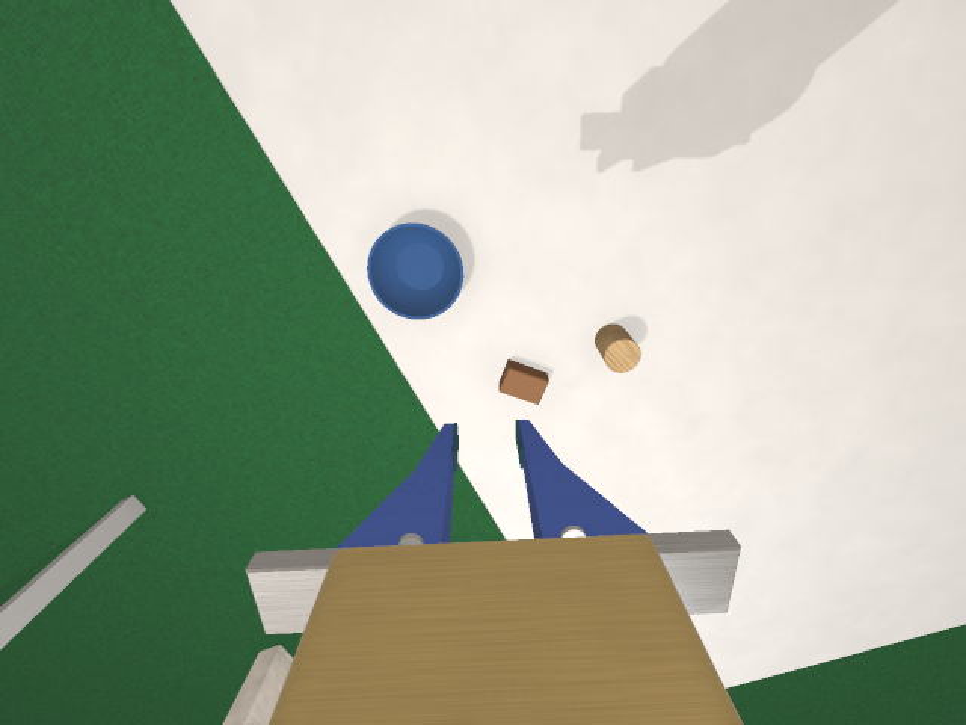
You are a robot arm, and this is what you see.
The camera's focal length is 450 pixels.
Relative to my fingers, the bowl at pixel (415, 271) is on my left.
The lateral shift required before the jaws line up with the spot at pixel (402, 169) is 2.8 in left.
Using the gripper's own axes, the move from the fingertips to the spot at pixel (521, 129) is 1.5 in right, 5.0 in up and 12.1 in forward.
